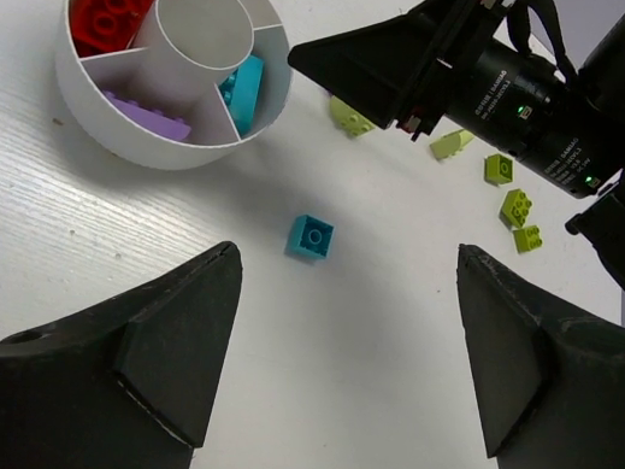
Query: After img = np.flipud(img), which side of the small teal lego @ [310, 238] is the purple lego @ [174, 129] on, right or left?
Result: left
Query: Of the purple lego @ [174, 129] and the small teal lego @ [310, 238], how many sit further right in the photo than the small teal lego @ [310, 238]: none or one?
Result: none
